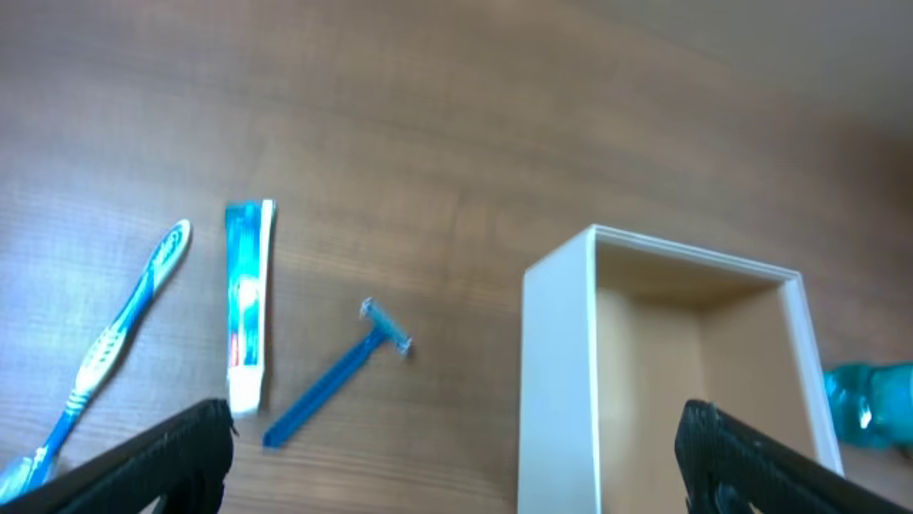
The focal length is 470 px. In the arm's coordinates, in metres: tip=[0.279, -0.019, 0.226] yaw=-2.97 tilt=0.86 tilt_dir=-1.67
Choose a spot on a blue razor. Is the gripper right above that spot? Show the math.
Blue razor: at (388, 333)
Where the gripper would land: (348, 430)
Gap right in the picture ≈ 0.023 m
Gap up in the picture ≈ 0.066 m
Picture right, in the arm's axes = (cos(yaw), sin(yaw)) = (cos(-2.97), sin(-2.97)) = (-0.985, -0.171)
Picture up, in the arm's axes = (-sin(yaw), cos(yaw)) = (0.171, -0.985)
Move = gap right * picture right + gap up * picture up = 0.023 * (-0.985, -0.171) + 0.066 * (0.171, -0.985) = (-0.011, -0.069) m
Goal = tip + move = (0.279, -0.019) + (-0.011, -0.069) = (0.268, -0.088) m
Length of the move = sqrt((-0.011)^2 + (-0.069)^2) = 0.070 m
Lined up (within 0.02 m)? 0.070 >= 0.02, so no
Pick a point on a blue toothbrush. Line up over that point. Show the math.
Blue toothbrush: at (26, 473)
Where the gripper would land: (348, 430)
Gap right in the picture ≈ -0.167 m
Gap up in the picture ≈ -0.024 m
Picture right, in the arm's axes = (cos(yaw), sin(yaw)) = (cos(-2.97), sin(-2.97)) = (-0.985, -0.171)
Picture up, in the arm's axes = (-sin(yaw), cos(yaw)) = (0.171, -0.985)
Move = gap right * picture right + gap up * picture up = -0.167 * (-0.985, -0.171) + (-0.024) * (0.171, -0.985) = (0.160, 0.052) m
Goal = tip + move = (0.279, -0.019) + (0.160, 0.052) = (0.439, 0.033) m
Length of the move = sqrt(0.160^2 + 0.052^2) = 0.168 m
Lined up to begin with (within 0.02 m)? 0.168 >= 0.02, so no
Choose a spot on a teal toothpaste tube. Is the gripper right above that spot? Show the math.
Teal toothpaste tube: at (248, 216)
Where the gripper would land: (348, 430)
Gap right in the picture ≈ -0.083 m
Gap up in the picture ≈ 0.142 m
Picture right, in the arm's axes = (cos(yaw), sin(yaw)) = (cos(-2.97), sin(-2.97)) = (-0.985, -0.171)
Picture up, in the arm's axes = (-sin(yaw), cos(yaw)) = (0.171, -0.985)
Move = gap right * picture right + gap up * picture up = -0.083 * (-0.985, -0.171) + 0.142 * (0.171, -0.985) = (0.106, -0.126) m
Goal = tip + move = (0.279, -0.019) + (0.106, -0.126) = (0.385, -0.145) m
Length of the move = sqrt(0.106^2 + (-0.126)^2) = 0.165 m
Lined up (within 0.02 m)? 0.165 >= 0.02, so no
